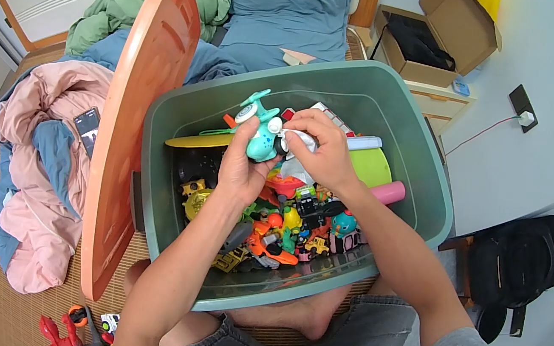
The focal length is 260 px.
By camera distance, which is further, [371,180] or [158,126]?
[371,180]

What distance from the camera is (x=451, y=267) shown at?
0.855 metres

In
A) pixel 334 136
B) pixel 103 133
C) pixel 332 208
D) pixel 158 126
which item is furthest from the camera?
pixel 332 208

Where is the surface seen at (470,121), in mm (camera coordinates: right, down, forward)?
(737, -178, 777)

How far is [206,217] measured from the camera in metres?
0.327

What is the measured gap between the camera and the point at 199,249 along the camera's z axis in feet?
1.047

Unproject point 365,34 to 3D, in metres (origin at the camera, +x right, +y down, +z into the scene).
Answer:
(0.334, -0.493, 0.814)

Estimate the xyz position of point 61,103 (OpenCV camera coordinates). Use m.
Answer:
(-0.555, -0.176, 0.491)

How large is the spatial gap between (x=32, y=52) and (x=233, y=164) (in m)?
1.416

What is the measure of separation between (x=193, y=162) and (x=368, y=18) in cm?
79.4

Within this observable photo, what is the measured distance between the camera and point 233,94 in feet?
1.755

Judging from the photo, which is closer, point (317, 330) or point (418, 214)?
point (418, 214)

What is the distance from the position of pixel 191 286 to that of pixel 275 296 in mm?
120

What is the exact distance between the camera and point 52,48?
78.3 cm

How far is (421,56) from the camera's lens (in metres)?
0.700

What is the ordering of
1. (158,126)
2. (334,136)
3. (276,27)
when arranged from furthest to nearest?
1. (276,27)
2. (158,126)
3. (334,136)

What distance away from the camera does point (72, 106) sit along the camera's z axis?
1.632 ft

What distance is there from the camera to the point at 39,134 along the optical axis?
0.435 m

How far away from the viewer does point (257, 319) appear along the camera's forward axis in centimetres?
52.7

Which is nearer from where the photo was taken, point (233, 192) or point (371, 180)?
point (233, 192)

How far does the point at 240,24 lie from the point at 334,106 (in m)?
0.382

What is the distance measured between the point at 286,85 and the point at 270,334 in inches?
23.47

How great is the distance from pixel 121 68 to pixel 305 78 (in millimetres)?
409
